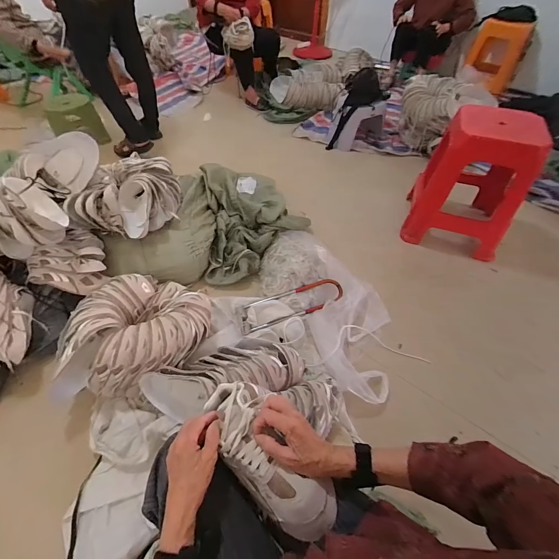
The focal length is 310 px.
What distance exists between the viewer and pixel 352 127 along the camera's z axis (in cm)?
163.1

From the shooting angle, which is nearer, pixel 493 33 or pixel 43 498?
pixel 43 498

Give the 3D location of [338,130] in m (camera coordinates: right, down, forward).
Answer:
(0.317, -0.805, 1.650)

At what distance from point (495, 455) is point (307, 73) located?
7.646 feet

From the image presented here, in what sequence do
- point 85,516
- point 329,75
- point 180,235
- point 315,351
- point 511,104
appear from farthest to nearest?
1. point 329,75
2. point 511,104
3. point 180,235
4. point 315,351
5. point 85,516

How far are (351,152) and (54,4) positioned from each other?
146.8 centimetres

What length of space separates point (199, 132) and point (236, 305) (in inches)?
54.17

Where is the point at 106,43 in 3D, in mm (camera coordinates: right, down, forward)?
(-809, -1104, 1429)

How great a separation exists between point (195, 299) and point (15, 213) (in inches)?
22.07

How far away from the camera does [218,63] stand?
219.7 cm

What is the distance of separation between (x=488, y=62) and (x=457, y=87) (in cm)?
46.1

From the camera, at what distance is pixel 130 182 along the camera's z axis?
1115 millimetres

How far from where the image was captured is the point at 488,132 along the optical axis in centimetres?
87.4

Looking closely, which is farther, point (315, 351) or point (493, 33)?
point (493, 33)

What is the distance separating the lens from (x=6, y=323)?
89.3cm

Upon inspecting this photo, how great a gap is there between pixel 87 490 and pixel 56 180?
1.000 metres

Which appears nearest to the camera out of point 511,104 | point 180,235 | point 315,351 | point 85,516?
point 85,516

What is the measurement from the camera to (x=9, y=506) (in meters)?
0.762

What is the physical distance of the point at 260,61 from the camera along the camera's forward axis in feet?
6.431

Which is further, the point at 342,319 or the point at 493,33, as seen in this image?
the point at 493,33

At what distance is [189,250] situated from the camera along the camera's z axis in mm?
1128

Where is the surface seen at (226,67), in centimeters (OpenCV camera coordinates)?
(-37.8, -151.3, 218.5)

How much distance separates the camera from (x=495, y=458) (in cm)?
40.7
